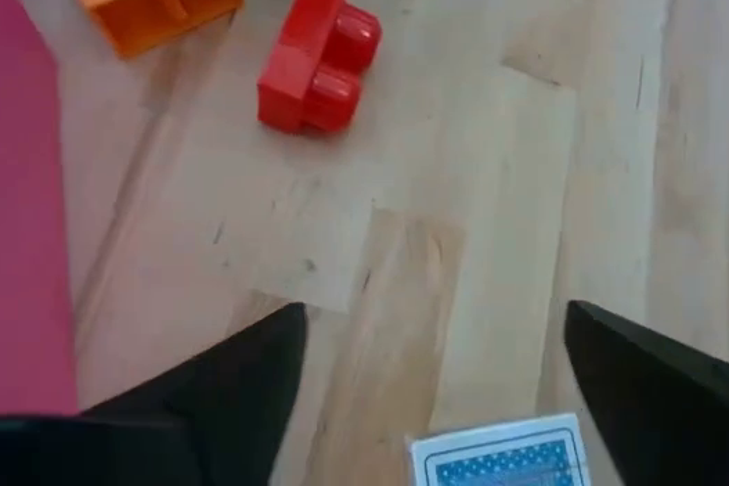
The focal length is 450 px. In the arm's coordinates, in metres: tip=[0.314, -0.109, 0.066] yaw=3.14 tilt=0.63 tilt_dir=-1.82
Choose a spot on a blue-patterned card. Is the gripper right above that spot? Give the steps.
Blue-patterned card: at (527, 452)
Where the gripper would land: (389, 336)
Error right in the image ≈ 0.052 m
Error up in the image ≈ -0.045 m
Image right, in the arm's axes = (cos(yaw), sin(yaw)) = (cos(3.14), sin(3.14)) = (-1.000, 0.002)
Image up, in the arm's axes = (-sin(yaw), cos(yaw)) = (-0.002, -1.000)
Move = error right × image right + error up × image up = 0.052 × (-1.000, 0.002) + (-0.045) × (-0.002, -1.000) = (-0.052, 0.045) m
Goal = tip + move = (0.314, -0.109) + (-0.052, 0.045) = (0.262, -0.064) m
Length of the move = √((-0.052)² + 0.045²) = 0.069 m
Lined up (within 0.02 m)? 0.069 ≥ 0.02, so no
